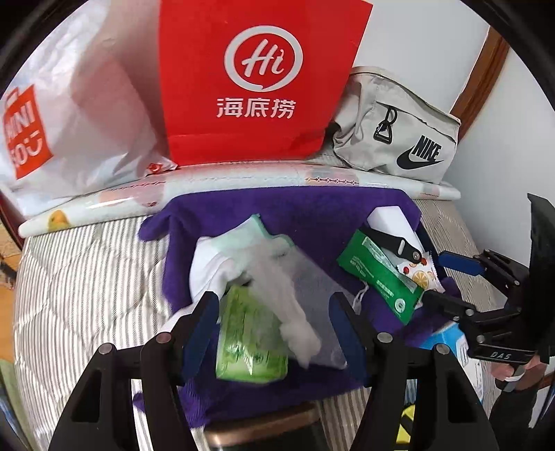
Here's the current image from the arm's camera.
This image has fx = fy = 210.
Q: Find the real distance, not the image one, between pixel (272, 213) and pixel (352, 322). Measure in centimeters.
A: 17.0 cm
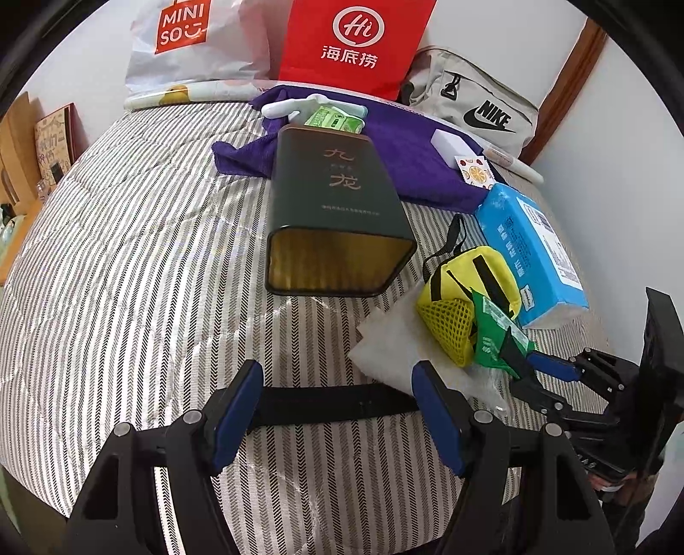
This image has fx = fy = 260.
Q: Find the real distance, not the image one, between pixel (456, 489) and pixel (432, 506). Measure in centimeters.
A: 2.2 cm
